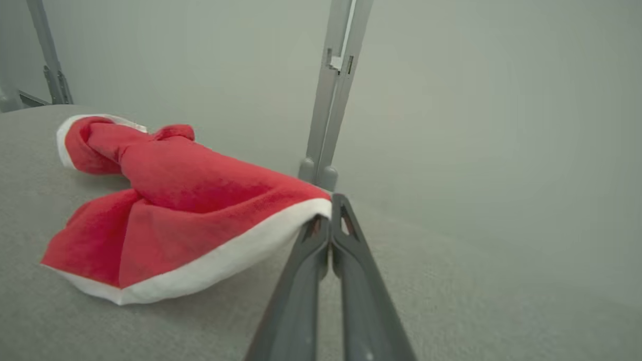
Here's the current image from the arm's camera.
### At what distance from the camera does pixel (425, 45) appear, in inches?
18.5 inches.

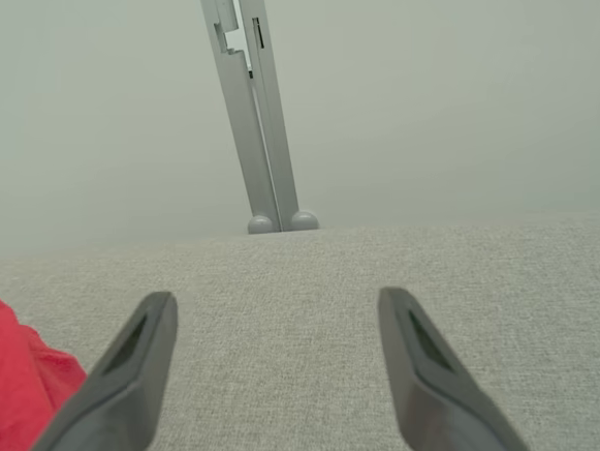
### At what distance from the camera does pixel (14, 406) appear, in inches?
6.8 inches.

